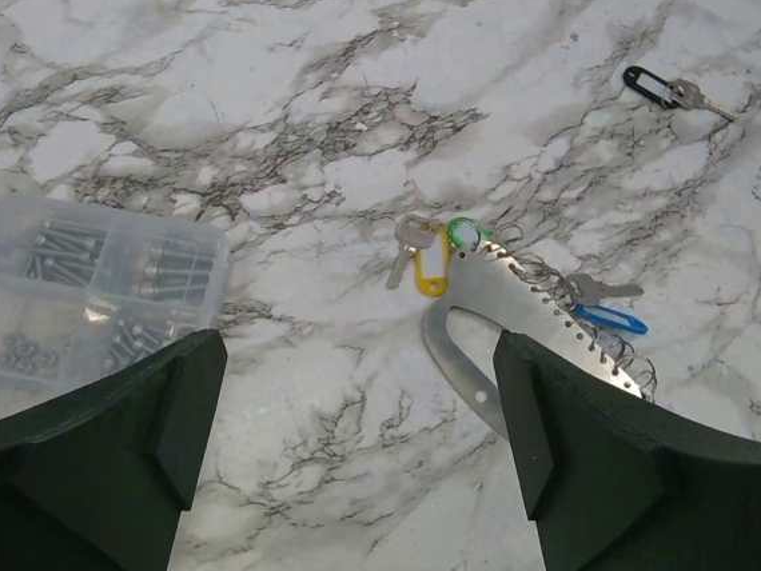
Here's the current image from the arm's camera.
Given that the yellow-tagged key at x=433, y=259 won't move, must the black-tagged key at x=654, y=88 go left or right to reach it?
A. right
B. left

B

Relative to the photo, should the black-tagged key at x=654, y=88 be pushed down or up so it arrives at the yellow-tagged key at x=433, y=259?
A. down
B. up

A

